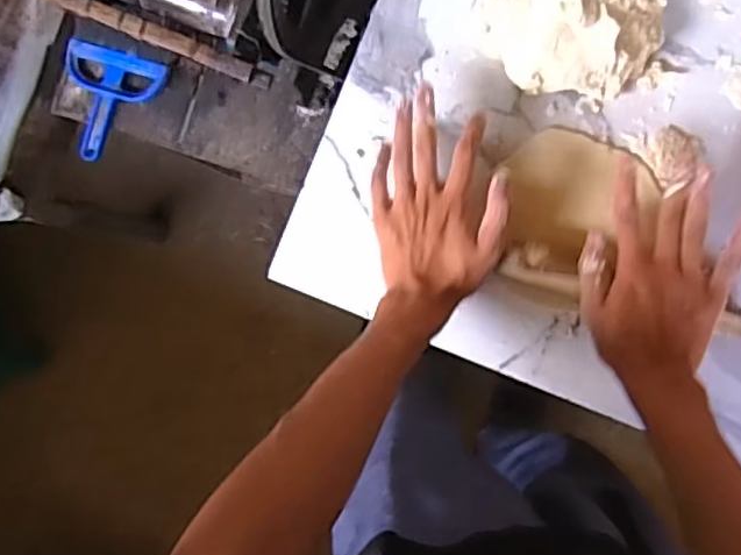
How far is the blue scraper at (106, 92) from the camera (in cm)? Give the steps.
Opposite edges: (88, 41), (88, 161)
Physical size ≈ 15.2 cm
Size in the image = 161 - 41 = 120 px
Focal length ≈ 700 px
Distance = focal length × physical size / size in the image = 700 × 15.2 / 120 = 88.7 cm
